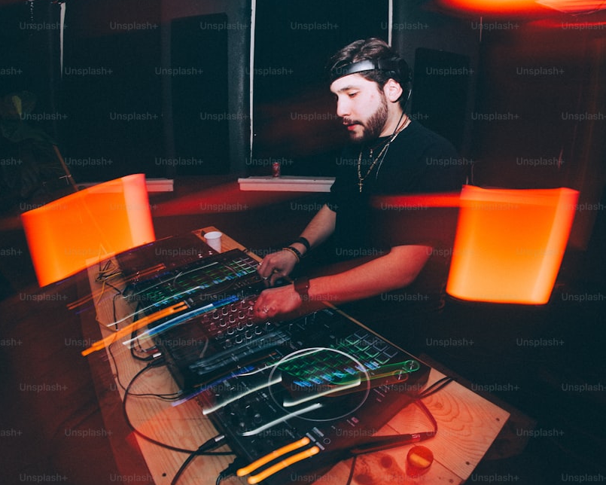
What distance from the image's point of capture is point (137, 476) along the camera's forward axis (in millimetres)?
1291

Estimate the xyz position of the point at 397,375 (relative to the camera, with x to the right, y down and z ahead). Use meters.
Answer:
(0.24, 0.34, 1.00)

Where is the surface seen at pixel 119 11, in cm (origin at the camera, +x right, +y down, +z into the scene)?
(-192, -241, 365)

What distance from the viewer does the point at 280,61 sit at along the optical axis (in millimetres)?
3497

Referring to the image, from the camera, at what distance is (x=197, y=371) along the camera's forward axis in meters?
0.96

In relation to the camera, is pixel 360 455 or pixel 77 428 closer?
pixel 360 455

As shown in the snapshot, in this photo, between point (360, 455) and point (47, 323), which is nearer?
point (360, 455)

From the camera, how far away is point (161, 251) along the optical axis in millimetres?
1713

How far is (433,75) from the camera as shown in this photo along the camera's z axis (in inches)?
140

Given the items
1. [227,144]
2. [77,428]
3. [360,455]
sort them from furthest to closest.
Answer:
[227,144] → [77,428] → [360,455]

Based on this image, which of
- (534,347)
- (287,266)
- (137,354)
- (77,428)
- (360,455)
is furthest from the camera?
(534,347)

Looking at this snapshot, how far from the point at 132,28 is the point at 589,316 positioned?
197 inches

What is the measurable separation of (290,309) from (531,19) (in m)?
3.93

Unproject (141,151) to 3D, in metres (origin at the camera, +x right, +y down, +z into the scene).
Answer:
(-1.77, -0.99, 3.92)

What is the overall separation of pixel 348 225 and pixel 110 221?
1397 millimetres

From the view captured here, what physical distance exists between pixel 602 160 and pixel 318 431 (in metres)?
4.38

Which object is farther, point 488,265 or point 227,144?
point 227,144

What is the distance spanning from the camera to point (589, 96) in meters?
3.69

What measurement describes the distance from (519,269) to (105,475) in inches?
88.6

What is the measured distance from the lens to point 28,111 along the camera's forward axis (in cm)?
349

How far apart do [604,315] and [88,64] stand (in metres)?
5.55

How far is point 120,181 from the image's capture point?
2148 mm

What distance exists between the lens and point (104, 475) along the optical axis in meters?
1.81
